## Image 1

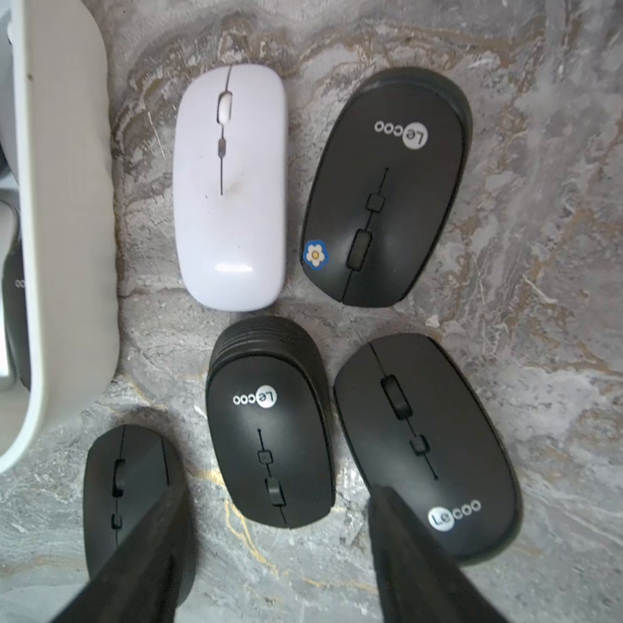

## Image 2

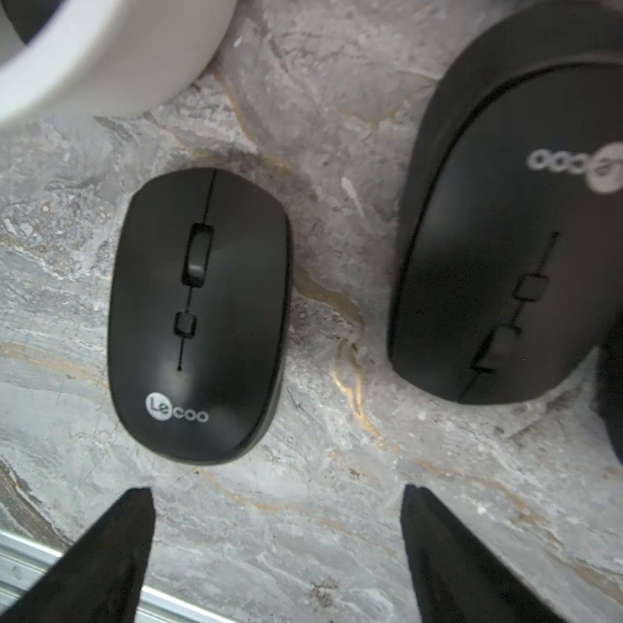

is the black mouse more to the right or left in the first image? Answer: right
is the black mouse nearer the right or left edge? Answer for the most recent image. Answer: left
